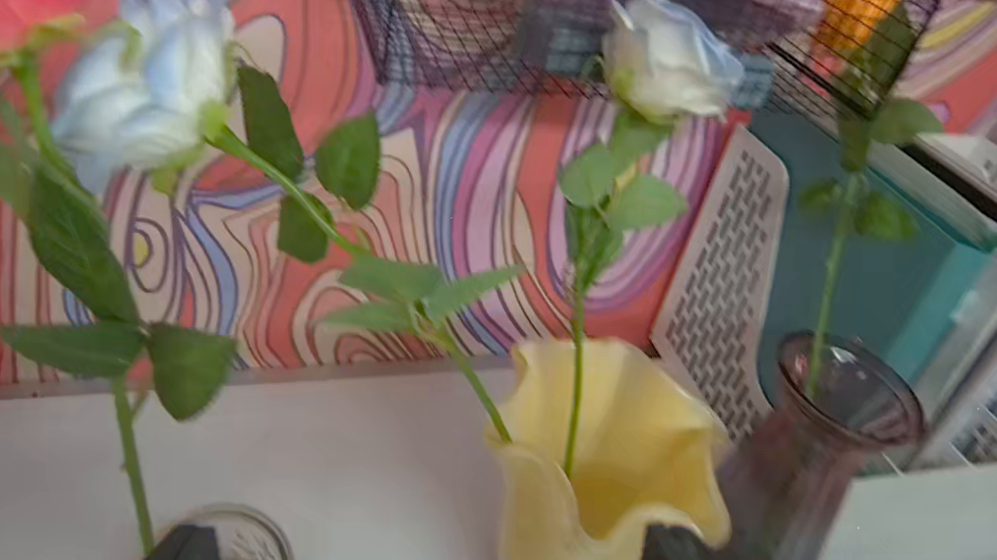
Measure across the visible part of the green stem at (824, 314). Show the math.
True size ≈ 16.1 cm
Opposite edges: (809, 392), (853, 173)
Size in pixels = √((853 - 809)² + (392 - 173)²) = 223 px
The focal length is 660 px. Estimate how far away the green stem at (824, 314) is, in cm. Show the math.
Distance from the camera = focal length · true size / size in pixels = 660 · 16.1 / 223 = 47.7 cm
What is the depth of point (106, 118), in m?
0.20
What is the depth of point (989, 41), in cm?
69.6
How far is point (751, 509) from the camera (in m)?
0.52
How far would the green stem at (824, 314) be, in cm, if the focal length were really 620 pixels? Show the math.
Distance from the camera = focal length · true size / size in pixels = 620 · 16.1 / 223 = 44.8 cm
